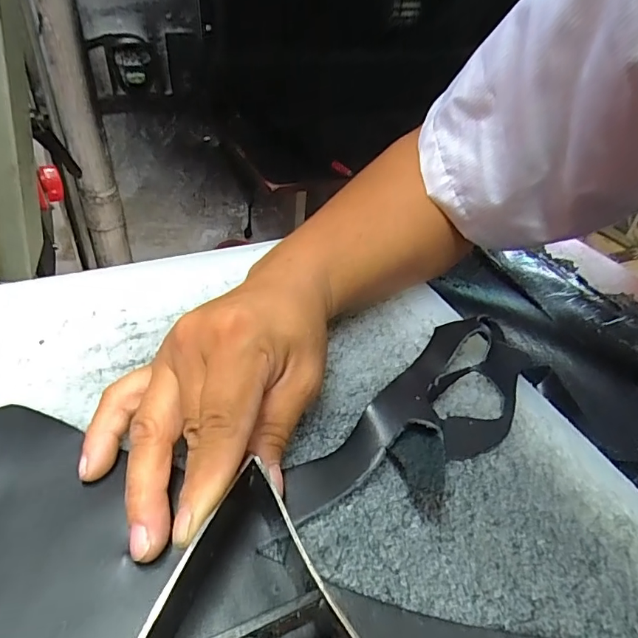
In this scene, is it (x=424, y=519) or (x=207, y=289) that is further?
(x=207, y=289)

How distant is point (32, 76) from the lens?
3.600 feet

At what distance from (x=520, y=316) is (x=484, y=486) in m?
0.18

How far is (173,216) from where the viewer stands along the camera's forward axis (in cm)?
168.7

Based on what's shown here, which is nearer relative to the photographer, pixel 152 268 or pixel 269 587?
pixel 269 587

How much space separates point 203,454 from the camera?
0.18m

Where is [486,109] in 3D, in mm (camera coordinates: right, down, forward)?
(98, -122, 274)

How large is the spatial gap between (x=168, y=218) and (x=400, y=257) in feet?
5.06

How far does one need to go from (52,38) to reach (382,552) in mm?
1263

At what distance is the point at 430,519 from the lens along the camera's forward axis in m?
0.21

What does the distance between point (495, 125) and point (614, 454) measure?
0.21 metres

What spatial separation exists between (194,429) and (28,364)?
0.432ft

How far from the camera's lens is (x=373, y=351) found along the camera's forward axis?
292 mm

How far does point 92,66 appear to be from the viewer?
117.0 centimetres

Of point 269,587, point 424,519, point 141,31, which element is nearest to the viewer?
point 269,587

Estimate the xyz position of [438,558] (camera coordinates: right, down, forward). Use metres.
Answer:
(0.050, 0.100, 0.196)

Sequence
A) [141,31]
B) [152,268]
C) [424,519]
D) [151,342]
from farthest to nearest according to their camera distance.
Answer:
[141,31] → [152,268] → [151,342] → [424,519]

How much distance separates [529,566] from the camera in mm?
195

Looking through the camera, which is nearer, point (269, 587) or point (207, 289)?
point (269, 587)

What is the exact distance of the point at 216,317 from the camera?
7.79 inches

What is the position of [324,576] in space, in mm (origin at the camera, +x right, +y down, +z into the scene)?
(2, 103, 187)

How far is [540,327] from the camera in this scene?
36.1 cm

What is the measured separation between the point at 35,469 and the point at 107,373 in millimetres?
63
